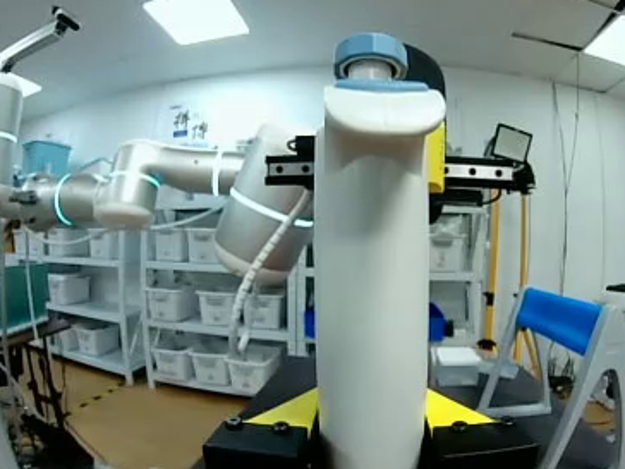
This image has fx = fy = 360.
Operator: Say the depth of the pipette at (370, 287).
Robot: Looking through the camera, the pipette at (370, 287) is about 0.10m away.
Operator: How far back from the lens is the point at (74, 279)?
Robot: The z-distance from the camera to the point at (74, 279) is 2.82m.
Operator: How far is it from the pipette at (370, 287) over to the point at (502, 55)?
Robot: The distance from the pipette at (370, 287) to the point at (502, 55) is 2.96m.
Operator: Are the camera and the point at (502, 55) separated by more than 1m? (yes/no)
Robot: Yes
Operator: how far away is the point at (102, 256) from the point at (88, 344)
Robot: Taking depth into account, the point at (88, 344) and the point at (102, 256) are 0.83m apart.
